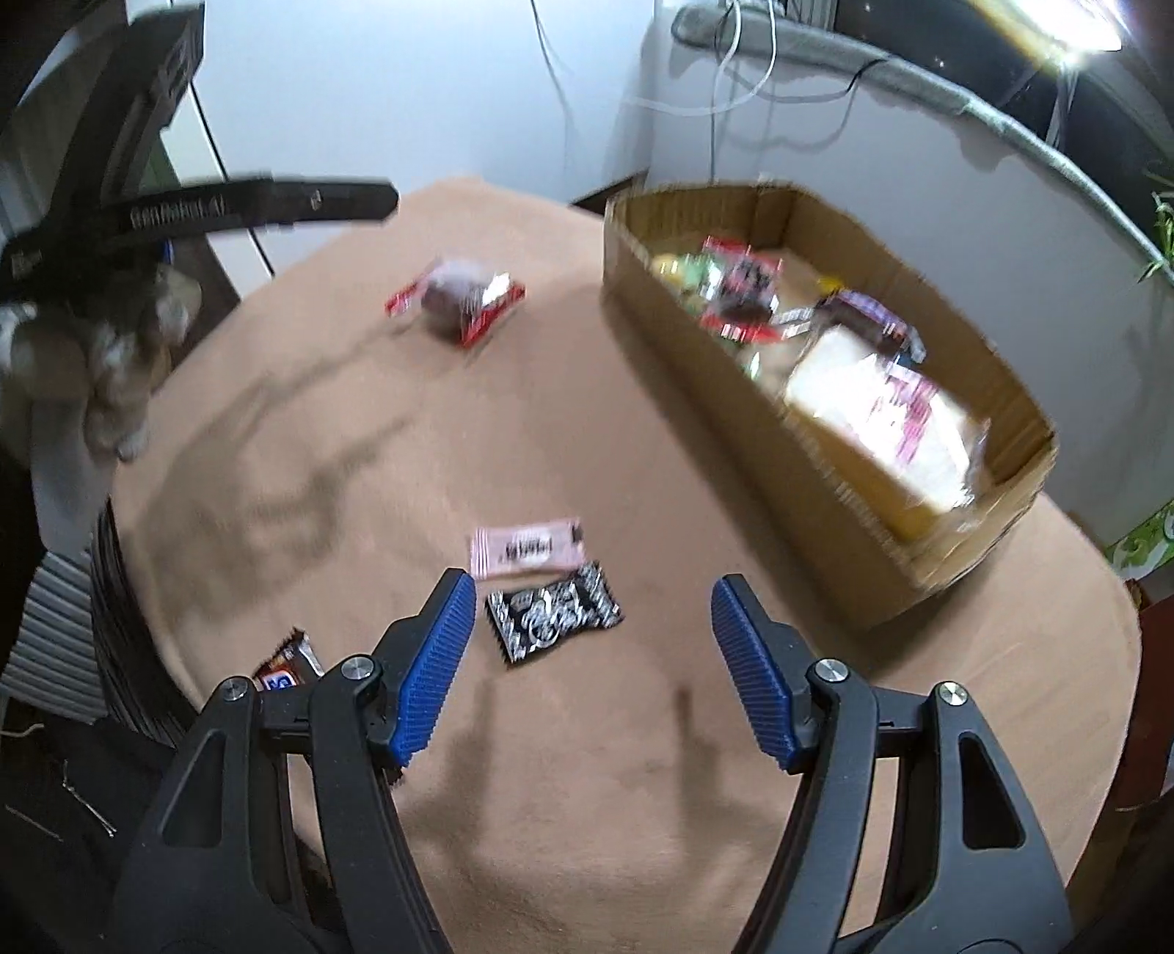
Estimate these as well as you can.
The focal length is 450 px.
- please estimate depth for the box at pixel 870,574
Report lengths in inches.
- Roughly 5.3 in.
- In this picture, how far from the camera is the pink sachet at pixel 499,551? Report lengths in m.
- Roughly 0.191 m.
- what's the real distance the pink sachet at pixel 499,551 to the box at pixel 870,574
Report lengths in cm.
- Roughly 14.9 cm.
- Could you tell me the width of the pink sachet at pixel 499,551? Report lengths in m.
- Roughly 0.020 m.
